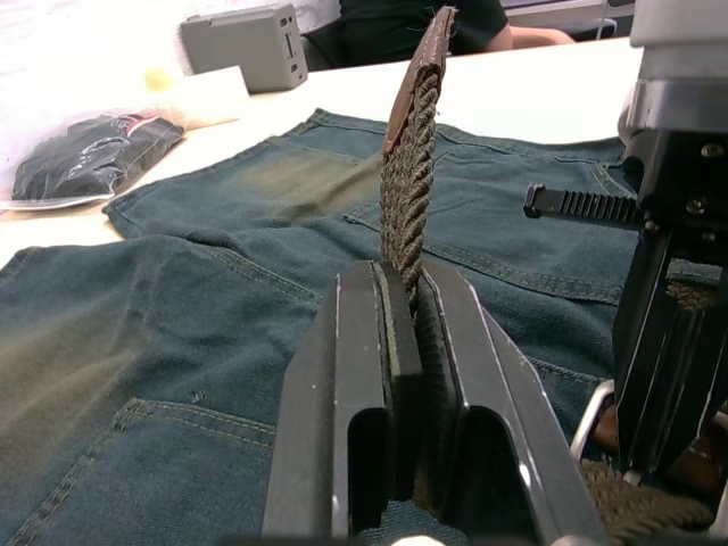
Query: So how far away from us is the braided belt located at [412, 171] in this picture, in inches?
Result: I'd estimate 3.3 inches.
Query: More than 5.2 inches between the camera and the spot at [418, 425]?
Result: No
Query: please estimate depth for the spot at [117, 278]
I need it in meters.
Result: Maybe 0.298 meters.
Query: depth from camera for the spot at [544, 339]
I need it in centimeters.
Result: That's 20.2 centimeters.
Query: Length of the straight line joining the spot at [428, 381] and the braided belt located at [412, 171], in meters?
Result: My estimate is 0.040 meters.
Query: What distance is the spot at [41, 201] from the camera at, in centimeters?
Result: The depth is 47.8 centimeters.
